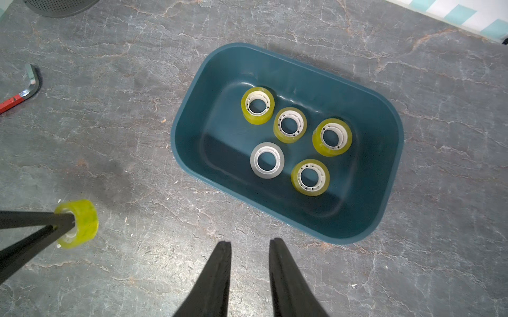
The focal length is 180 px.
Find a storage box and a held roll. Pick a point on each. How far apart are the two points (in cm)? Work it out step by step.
Storage box: at (187, 118), depth: about 22.4 cm
Held roll: at (85, 219), depth: about 20.6 cm
Gap across the image: about 16.0 cm
Depth gap = 22.4 - 20.6 = 1.8 cm
Distance = sqrt(gap across the image^2 + depth gap^2) = sqrt(16.0^2 + 1.8^2) = 16.1 cm
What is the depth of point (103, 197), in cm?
26.7
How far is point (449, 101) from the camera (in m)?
0.26
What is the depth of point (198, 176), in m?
0.20
